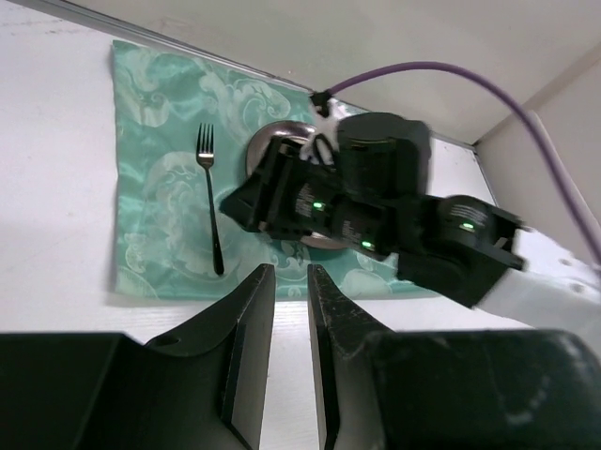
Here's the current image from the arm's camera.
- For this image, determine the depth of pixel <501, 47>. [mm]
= 709
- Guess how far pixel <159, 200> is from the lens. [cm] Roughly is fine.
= 43
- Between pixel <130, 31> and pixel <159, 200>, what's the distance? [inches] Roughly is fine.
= 12
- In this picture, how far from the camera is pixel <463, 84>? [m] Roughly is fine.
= 0.78
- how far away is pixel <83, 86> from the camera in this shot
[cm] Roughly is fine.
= 46
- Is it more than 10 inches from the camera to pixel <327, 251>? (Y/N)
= Y
